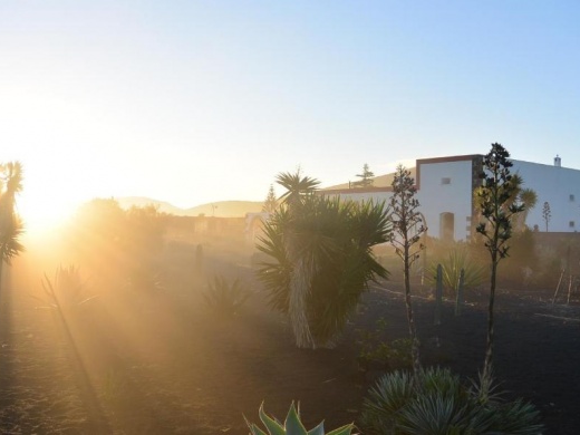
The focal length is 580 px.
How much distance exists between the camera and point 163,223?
3854 cm

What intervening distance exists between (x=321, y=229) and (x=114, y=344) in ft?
13.4

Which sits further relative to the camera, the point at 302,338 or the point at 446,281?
the point at 446,281

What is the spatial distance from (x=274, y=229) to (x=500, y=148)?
5.09 meters

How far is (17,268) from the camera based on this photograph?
2396 centimetres

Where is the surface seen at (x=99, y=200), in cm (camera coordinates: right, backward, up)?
(-1046, -3193, 95)

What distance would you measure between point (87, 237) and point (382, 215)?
883 inches

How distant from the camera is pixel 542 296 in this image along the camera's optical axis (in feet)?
56.5

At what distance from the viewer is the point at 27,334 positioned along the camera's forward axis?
1091cm

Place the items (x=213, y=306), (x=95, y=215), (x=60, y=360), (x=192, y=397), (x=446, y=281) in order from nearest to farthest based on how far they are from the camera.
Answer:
(x=192, y=397) → (x=60, y=360) → (x=213, y=306) → (x=446, y=281) → (x=95, y=215)

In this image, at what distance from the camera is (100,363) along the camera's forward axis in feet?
28.4

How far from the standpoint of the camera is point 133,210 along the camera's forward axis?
106 feet

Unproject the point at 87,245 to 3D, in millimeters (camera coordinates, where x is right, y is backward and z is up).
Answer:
(-10027, -28750, -1411)

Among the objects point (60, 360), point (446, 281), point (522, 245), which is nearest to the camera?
point (60, 360)

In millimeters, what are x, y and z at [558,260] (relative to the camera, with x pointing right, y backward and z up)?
(9791, -21050, -1569)

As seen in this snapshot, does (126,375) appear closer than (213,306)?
Yes

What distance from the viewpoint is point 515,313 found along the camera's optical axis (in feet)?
44.8

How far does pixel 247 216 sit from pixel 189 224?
6.86 meters

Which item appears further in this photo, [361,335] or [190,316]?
[190,316]

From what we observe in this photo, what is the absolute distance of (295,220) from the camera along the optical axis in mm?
9453

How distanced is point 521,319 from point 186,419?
29.9 ft

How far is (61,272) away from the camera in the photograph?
1304 cm

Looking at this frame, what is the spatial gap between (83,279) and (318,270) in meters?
12.1
